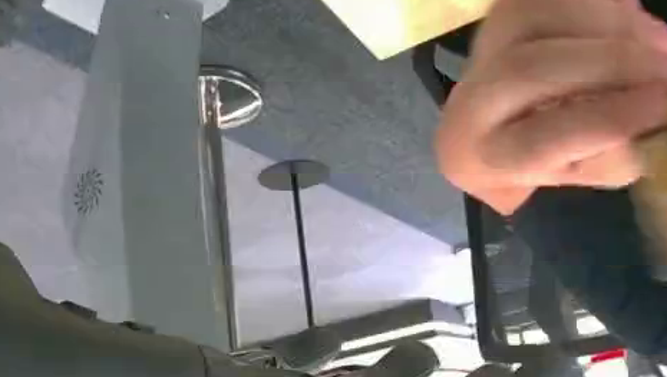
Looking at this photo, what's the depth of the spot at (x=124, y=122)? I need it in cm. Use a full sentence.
From where the picture was taken, the spot at (x=124, y=122) is about 127.7cm away.

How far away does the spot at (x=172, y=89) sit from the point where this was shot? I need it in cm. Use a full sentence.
The spot at (x=172, y=89) sits 142.2cm from the camera.

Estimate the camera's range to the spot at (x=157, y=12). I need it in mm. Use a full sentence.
The spot at (x=157, y=12) appears at a camera distance of 1487mm.

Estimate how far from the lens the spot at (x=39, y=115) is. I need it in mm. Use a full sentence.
The distance between the lens and the spot at (x=39, y=115) is 1991mm.

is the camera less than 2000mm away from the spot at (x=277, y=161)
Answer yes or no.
no

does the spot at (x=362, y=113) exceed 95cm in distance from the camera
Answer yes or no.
yes

